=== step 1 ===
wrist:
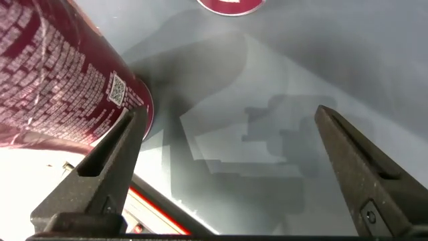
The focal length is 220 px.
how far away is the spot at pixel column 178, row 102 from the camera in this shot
About 16.5 centimetres.

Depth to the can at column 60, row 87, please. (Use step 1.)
About 7.9 centimetres.

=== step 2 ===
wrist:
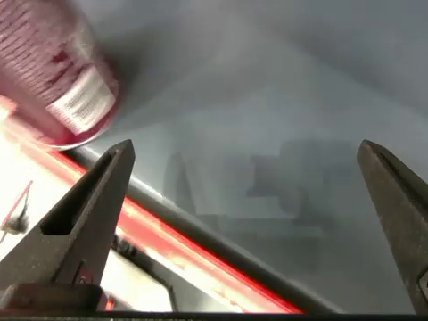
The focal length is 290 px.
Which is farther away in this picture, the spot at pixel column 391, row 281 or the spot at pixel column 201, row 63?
The spot at pixel column 201, row 63.

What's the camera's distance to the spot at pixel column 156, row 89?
About 18.7 centimetres.

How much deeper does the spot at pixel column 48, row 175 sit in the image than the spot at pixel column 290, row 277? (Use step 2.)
About 3.0 centimetres.

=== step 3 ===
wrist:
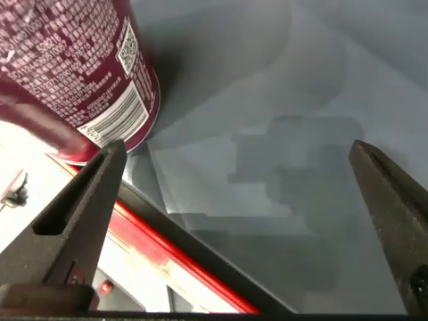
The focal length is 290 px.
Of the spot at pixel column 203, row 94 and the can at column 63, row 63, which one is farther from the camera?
The spot at pixel column 203, row 94.

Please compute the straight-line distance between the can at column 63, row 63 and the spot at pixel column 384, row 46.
About 17.0 centimetres.

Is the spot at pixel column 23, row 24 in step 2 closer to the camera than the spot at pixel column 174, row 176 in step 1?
Yep.

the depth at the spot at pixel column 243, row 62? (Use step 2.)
About 19.5 centimetres.

